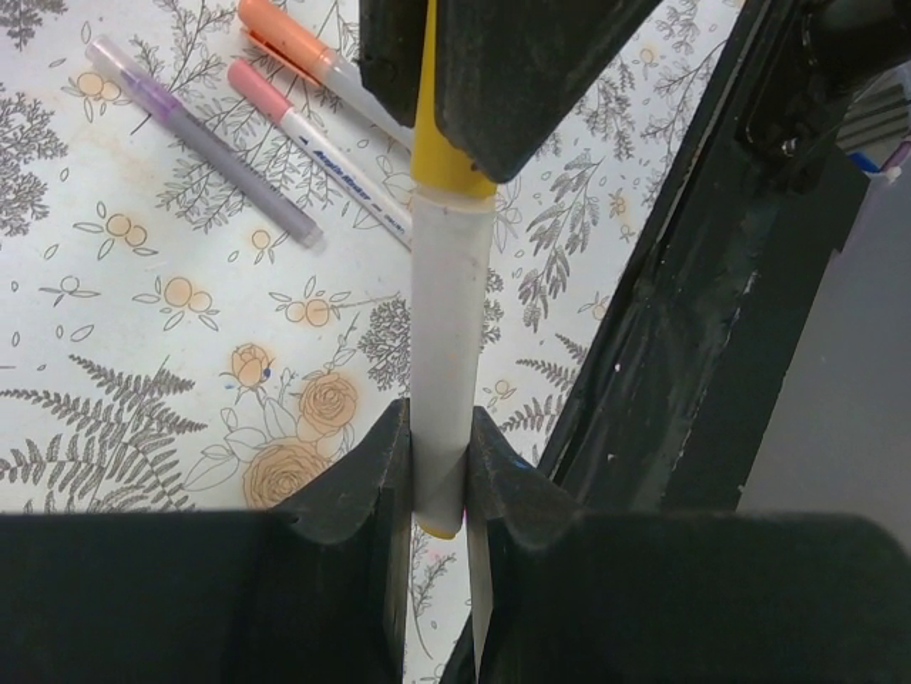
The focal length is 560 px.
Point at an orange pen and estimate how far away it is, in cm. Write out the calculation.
Pixel: (271, 29)
Endpoints: (319, 83), (339, 56)
Size in the image = √((339 − 319)² + (83 − 56)²) = 34 px
Actual size ≈ 1.5 cm
Distance = focal length × actual size / size in the image = 560 × 1.5 / 34 = 24.7 cm
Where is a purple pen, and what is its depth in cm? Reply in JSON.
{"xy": [111, 63], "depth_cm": 23.1}
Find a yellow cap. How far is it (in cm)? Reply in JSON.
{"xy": [441, 167], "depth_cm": 7.9}
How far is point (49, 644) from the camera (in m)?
0.029
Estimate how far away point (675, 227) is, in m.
0.335
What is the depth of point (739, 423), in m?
0.347
